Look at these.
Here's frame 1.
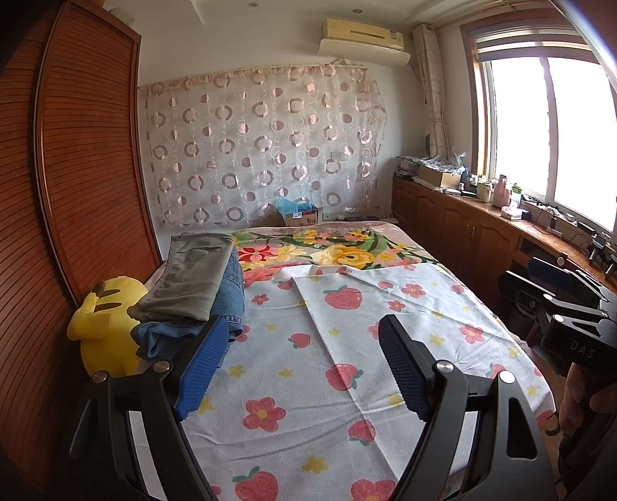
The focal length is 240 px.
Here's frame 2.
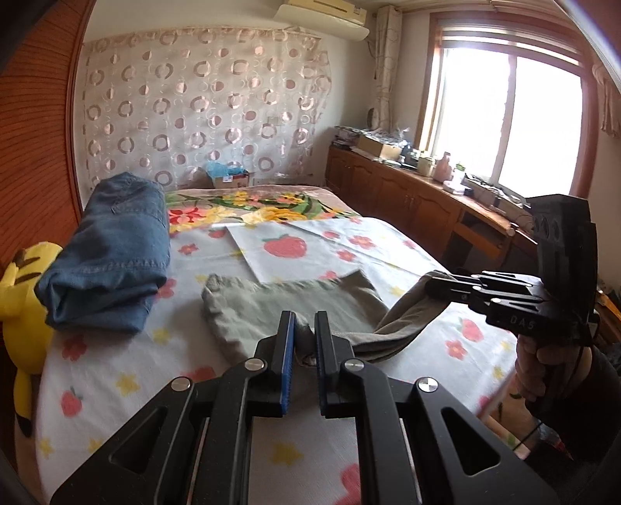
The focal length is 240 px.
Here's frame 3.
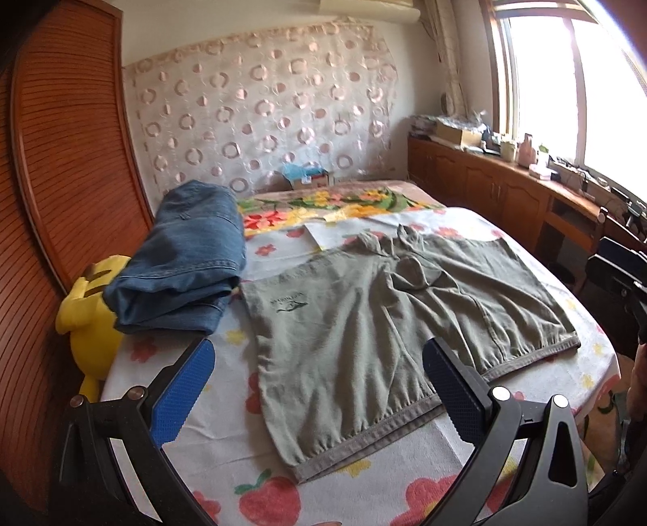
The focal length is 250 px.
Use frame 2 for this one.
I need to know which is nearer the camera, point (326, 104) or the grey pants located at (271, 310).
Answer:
the grey pants located at (271, 310)
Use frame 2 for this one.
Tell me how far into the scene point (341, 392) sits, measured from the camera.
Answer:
0.07 metres
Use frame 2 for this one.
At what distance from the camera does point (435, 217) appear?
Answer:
1.34 metres
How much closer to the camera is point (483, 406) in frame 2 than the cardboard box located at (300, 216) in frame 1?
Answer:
1.77 metres
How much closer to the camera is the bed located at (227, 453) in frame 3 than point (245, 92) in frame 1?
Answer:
1.47 metres
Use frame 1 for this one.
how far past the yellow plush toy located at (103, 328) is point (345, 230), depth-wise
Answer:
1.10 metres
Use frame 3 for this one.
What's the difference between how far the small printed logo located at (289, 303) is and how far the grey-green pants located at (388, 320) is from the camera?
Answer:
0.04 metres
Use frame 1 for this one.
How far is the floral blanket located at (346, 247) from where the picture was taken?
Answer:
1.27 metres
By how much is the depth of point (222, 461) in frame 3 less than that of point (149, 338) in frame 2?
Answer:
0.07 metres
